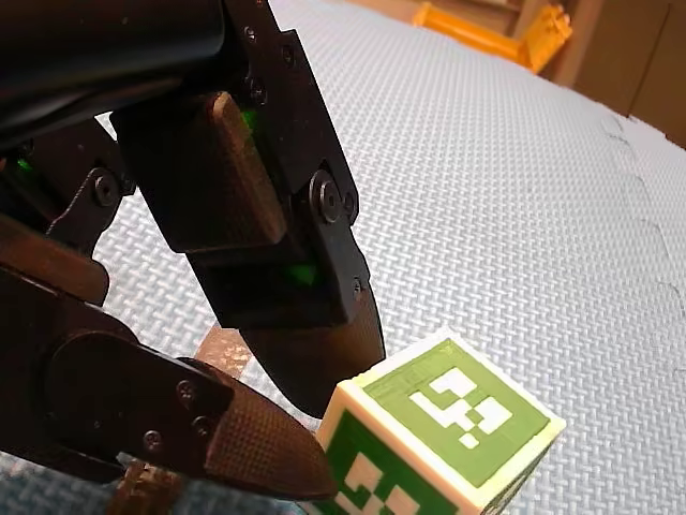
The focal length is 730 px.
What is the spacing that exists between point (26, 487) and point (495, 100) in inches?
13.28

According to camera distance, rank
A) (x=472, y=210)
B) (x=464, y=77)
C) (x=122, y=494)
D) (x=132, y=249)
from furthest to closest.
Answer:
(x=464, y=77) → (x=472, y=210) → (x=132, y=249) → (x=122, y=494)

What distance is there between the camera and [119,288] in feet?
0.64

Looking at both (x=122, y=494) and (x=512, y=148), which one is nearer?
(x=122, y=494)

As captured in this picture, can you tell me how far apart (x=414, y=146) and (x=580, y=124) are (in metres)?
0.15

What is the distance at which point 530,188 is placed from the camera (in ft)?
1.03

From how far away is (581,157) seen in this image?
362 mm

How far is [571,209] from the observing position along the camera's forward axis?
30.9 centimetres

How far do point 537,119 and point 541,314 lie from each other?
18.9 centimetres

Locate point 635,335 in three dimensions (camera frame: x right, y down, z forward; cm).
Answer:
(12.3, 1.8, 24.5)

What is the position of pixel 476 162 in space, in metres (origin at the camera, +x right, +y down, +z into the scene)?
(0.077, -0.055, 0.317)

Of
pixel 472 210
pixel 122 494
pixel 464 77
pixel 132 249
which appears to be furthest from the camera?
pixel 464 77

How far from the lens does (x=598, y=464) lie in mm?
189

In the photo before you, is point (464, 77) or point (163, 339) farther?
point (464, 77)

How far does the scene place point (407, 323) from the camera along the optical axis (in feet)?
0.70

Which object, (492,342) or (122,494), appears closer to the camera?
(122,494)

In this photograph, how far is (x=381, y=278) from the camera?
230mm

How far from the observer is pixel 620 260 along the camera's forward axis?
28.6 cm

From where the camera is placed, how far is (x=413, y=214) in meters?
0.27

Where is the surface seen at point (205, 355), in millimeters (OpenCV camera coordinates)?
(-24, 17, 180)

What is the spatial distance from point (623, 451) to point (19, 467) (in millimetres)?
166

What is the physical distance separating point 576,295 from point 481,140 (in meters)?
0.11

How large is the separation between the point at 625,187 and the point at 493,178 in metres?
0.10
